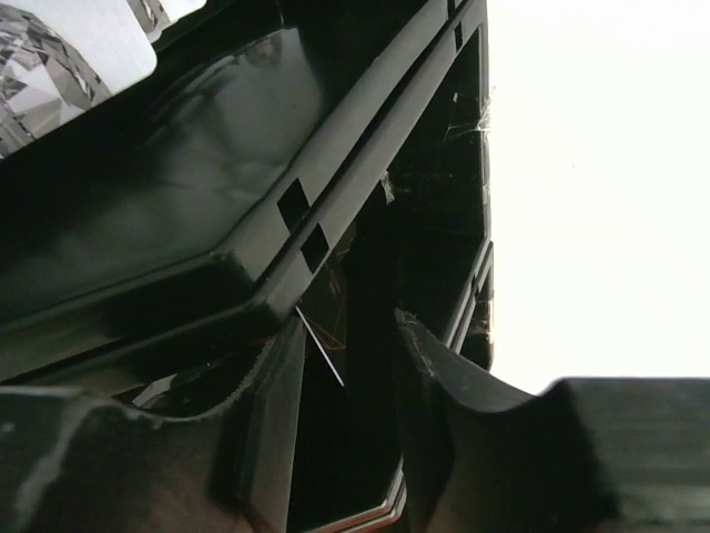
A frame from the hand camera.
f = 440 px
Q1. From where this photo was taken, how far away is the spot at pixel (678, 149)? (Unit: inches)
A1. roughly 10.6 in

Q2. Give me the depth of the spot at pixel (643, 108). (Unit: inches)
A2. roughly 10.7 in

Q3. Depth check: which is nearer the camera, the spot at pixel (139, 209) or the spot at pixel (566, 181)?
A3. the spot at pixel (139, 209)

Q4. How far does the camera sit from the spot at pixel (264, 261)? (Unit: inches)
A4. roughly 2.8 in

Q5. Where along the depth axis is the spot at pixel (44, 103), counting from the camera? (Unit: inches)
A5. roughly 3.1 in

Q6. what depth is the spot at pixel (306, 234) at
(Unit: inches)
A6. roughly 3.1 in

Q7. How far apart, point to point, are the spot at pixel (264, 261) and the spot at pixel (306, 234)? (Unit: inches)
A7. roughly 0.4 in

